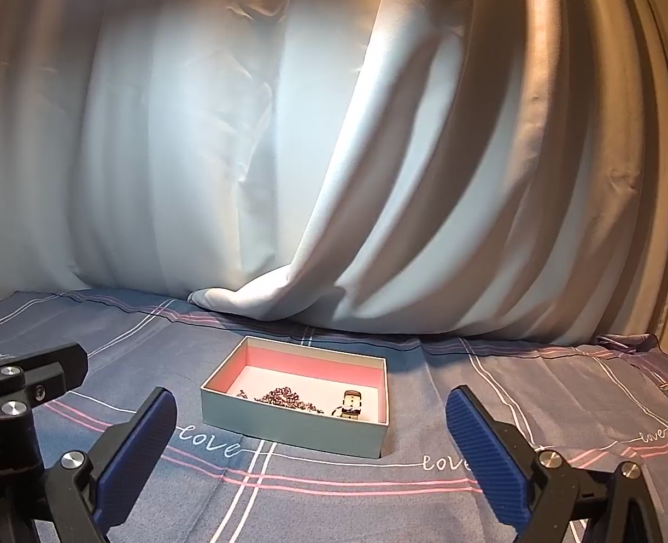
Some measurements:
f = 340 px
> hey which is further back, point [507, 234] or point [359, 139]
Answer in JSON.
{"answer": "point [507, 234]"}
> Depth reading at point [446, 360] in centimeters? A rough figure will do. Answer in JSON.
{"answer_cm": 56}
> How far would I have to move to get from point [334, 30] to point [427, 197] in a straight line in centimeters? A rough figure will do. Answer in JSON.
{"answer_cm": 30}
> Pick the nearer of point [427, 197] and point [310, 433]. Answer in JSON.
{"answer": "point [310, 433]"}
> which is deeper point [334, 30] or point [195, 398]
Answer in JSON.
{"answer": "point [334, 30]"}
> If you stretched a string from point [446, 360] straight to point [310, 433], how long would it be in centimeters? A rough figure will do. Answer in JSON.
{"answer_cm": 33}
